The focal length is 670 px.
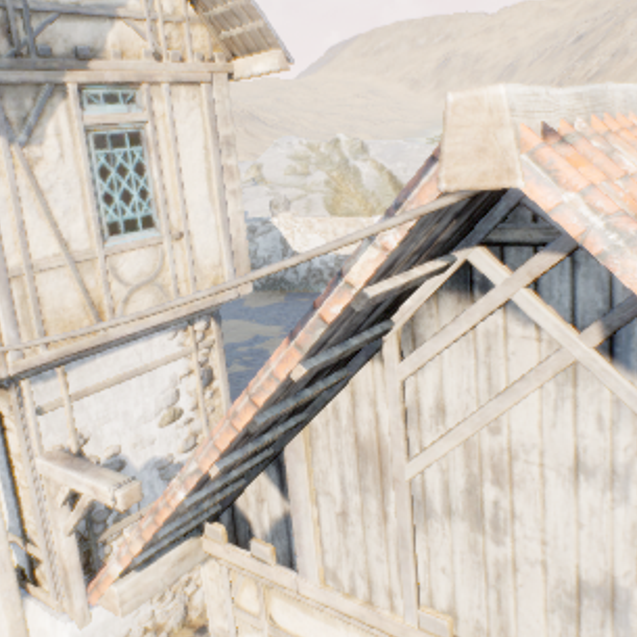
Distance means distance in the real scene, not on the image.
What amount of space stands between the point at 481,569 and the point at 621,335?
5.05 feet

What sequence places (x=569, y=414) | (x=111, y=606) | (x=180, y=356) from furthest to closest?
(x=180, y=356) → (x=111, y=606) → (x=569, y=414)

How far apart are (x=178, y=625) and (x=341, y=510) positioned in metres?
5.64

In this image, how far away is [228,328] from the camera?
2320cm

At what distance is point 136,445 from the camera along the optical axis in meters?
8.26

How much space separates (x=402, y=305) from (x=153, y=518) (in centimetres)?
196

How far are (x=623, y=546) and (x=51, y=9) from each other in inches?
273

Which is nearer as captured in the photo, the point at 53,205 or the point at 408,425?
the point at 408,425

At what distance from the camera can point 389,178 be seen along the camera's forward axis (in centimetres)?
3150

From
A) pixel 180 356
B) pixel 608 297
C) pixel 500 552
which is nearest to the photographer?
pixel 608 297

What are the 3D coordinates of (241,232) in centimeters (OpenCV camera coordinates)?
(-110, -120, 917)

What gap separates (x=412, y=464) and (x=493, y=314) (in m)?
1.01

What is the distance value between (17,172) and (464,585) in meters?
5.53

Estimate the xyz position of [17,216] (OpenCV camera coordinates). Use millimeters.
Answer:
(-3050, -1037, 6484)

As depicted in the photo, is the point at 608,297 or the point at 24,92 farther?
the point at 24,92

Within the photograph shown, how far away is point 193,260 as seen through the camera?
8.45m

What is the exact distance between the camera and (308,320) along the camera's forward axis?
2.86 meters

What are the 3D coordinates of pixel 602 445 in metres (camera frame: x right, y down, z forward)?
(1.26, 0.57, 3.15)

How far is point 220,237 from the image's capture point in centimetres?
884

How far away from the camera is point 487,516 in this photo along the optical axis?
3.61 meters

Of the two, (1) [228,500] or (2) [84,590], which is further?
(2) [84,590]

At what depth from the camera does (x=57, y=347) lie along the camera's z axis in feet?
22.9

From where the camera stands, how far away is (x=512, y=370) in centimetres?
331
